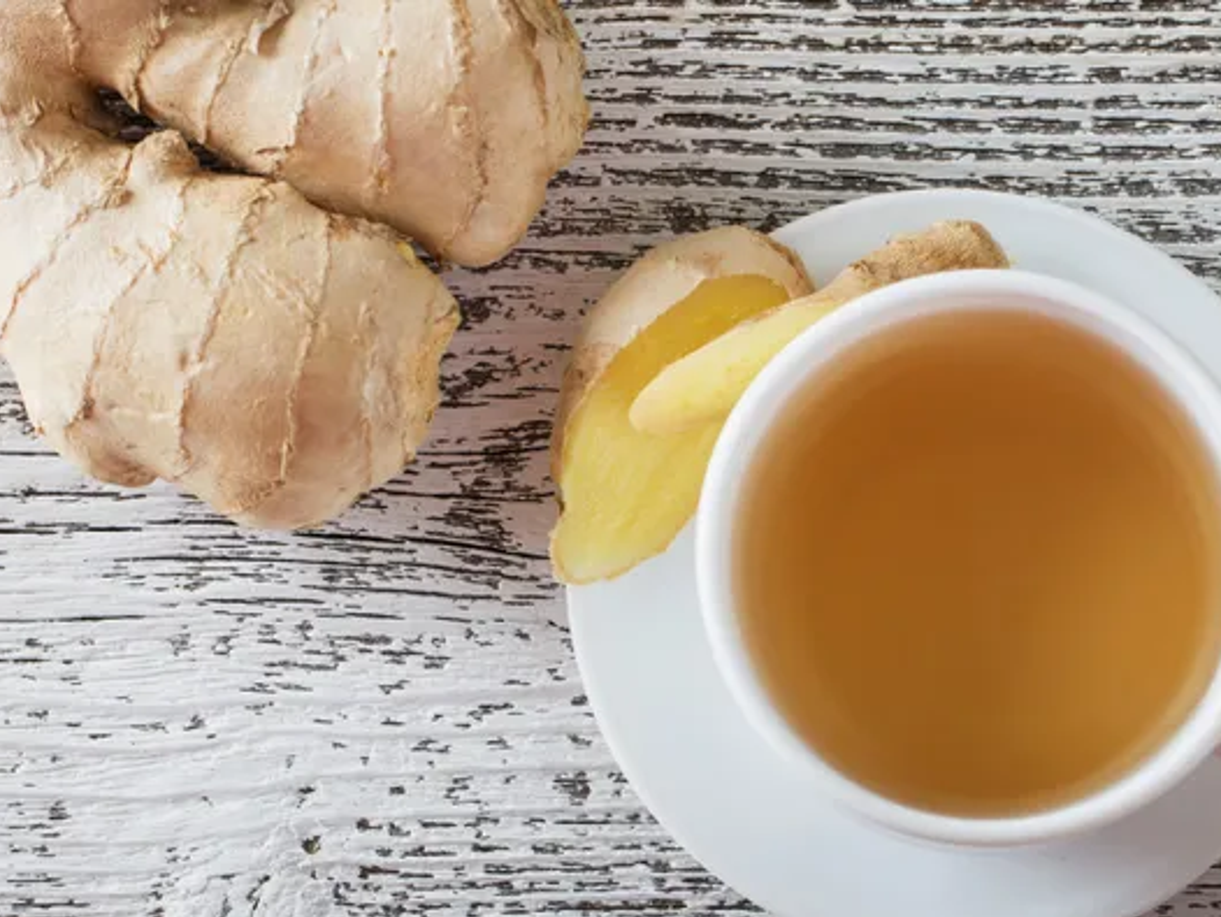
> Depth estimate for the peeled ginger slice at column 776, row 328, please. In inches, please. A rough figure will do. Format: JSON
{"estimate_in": 16}
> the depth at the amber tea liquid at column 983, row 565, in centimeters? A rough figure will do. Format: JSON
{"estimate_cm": 40}
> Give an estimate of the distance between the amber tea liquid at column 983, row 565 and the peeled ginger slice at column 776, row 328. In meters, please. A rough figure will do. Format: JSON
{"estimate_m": 0.05}
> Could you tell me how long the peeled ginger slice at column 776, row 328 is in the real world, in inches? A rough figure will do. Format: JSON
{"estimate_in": 3}
